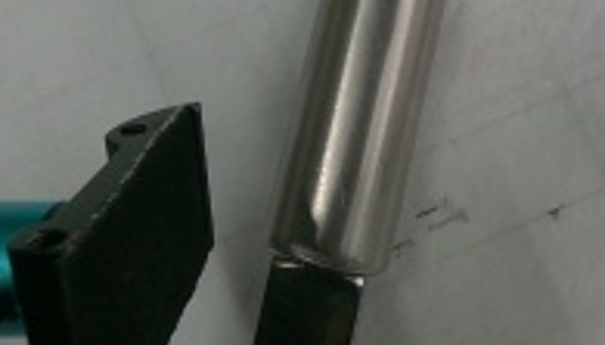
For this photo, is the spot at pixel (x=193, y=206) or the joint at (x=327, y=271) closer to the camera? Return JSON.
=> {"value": "spot at pixel (x=193, y=206)"}
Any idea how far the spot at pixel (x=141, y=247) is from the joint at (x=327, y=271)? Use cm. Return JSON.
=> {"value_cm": 4.6}
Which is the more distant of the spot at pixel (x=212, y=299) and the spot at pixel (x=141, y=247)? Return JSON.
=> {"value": "spot at pixel (x=212, y=299)"}
